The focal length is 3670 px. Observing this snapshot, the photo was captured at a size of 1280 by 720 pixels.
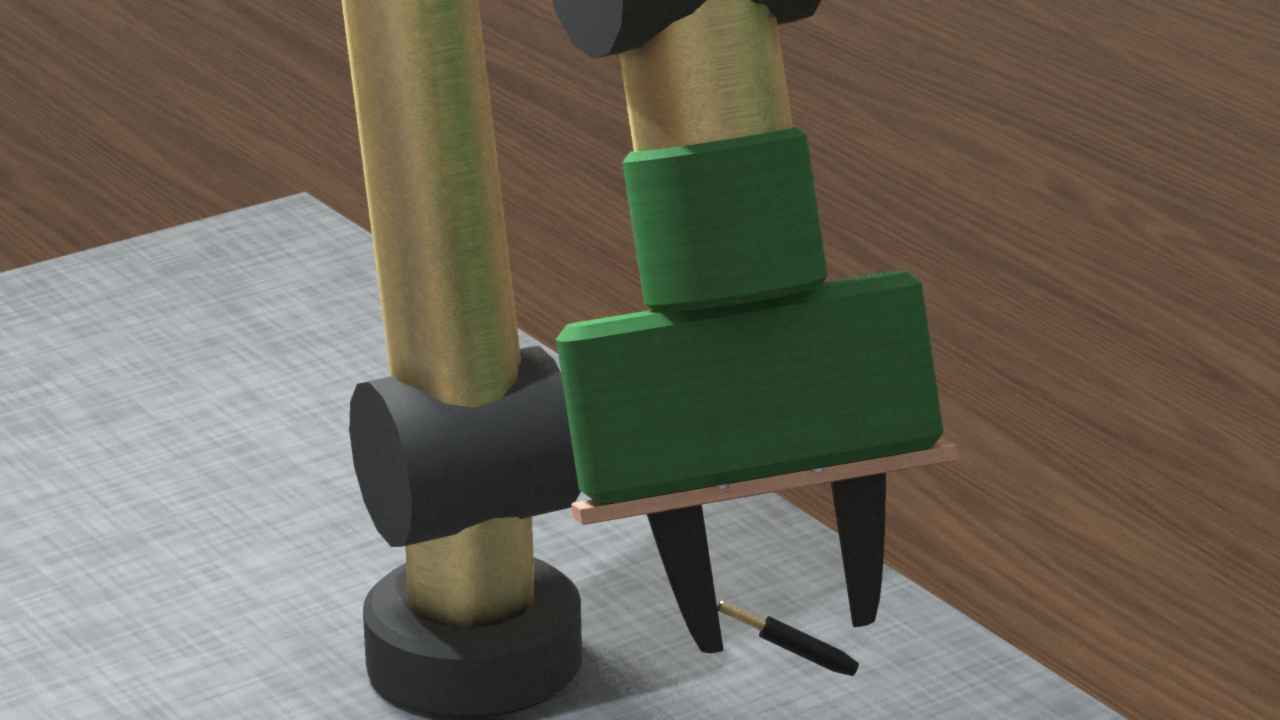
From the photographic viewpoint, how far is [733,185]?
1.229 meters

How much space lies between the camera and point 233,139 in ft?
12.998

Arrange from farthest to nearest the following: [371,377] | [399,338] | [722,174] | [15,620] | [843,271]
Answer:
[843,271] > [371,377] > [15,620] > [399,338] > [722,174]

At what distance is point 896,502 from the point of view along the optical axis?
3.185 m

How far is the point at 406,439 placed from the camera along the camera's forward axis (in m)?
1.497

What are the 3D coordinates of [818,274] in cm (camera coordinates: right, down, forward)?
(6.1, -2.9, 124.8)

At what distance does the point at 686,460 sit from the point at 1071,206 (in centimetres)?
255.6

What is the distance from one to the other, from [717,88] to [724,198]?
3.7cm

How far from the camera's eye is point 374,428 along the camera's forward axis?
1.525m

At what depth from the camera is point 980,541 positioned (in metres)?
3.119

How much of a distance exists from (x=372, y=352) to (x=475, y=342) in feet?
1.233

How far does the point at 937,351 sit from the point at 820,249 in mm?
2215

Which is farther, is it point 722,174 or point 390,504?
point 390,504

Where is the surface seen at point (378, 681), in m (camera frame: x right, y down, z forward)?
(-0.112, 0.137, 1.564)

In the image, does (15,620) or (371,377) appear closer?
(15,620)

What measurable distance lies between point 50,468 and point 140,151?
220.3cm

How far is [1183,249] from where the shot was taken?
366.0 cm

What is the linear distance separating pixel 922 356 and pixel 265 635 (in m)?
0.458

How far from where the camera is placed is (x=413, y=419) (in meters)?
1.501

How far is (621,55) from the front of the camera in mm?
1254

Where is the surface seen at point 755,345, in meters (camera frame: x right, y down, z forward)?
(0.039, -0.005, 1.250)

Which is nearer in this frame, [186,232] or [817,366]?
[817,366]

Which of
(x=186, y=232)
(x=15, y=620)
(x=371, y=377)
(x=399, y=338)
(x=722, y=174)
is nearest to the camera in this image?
(x=722, y=174)
